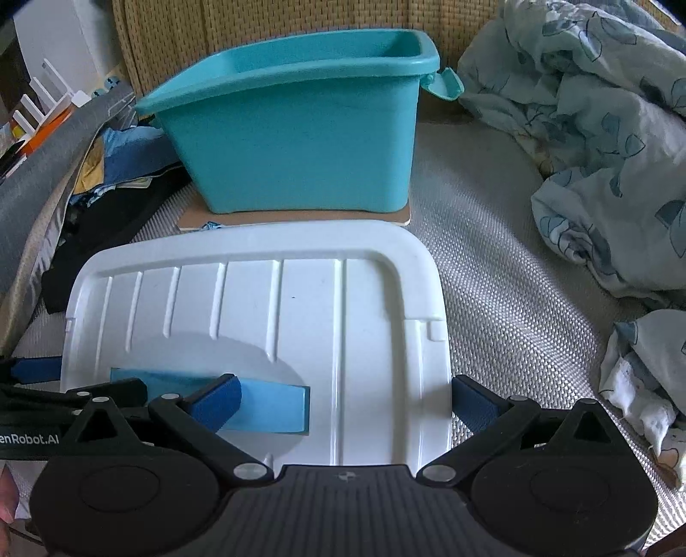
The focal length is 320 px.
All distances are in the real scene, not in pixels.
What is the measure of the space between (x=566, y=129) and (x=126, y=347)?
434mm

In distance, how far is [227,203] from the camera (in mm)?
301

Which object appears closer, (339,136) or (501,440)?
(501,440)

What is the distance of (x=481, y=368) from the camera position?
19.2 cm

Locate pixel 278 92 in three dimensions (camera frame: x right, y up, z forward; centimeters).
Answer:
(-4.6, 15.0, 18.7)

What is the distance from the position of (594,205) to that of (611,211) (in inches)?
0.76

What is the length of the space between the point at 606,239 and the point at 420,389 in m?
0.230

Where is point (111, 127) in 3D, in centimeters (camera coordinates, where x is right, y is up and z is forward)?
(-37.8, 28.7, 35.6)

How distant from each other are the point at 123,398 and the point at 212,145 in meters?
0.215

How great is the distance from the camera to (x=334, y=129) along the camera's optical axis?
0.214 meters

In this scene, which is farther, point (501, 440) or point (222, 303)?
point (222, 303)

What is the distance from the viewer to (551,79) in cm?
22.8

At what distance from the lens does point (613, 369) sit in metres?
0.163

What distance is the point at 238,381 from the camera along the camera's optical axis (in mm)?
129

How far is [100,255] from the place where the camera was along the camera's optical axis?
0.550ft

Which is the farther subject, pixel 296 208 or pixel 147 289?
pixel 296 208

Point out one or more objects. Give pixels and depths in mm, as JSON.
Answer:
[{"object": "woven mat", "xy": [514, 300], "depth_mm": 220}, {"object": "strip", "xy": [257, 398], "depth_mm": 130}]

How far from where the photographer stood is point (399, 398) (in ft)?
0.412
